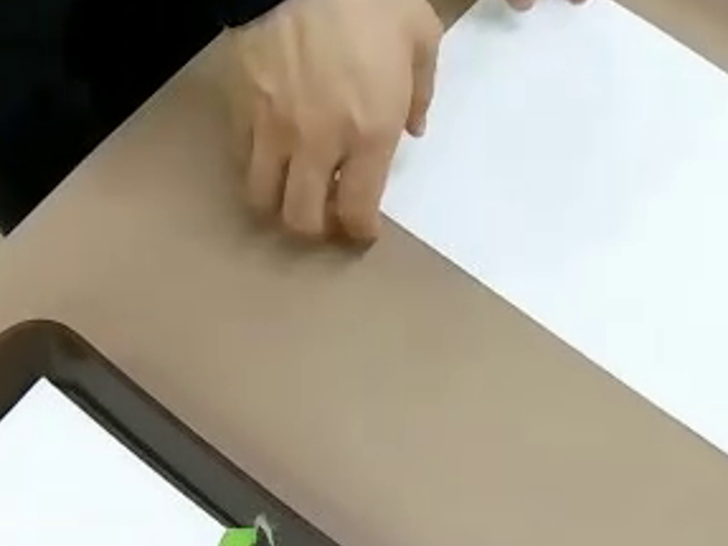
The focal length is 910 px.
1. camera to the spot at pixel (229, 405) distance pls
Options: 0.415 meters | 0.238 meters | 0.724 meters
0.415 meters
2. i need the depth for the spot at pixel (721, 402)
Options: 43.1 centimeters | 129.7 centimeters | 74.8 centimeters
43.1 centimeters
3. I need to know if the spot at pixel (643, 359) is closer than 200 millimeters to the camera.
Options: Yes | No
No
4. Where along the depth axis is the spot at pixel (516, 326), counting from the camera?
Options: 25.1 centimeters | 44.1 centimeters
44.1 centimeters
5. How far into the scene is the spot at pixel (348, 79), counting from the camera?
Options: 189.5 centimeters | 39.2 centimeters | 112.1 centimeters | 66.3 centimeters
39.2 centimeters
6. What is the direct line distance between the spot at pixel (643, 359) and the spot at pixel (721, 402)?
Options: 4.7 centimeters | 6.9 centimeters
4.7 centimeters
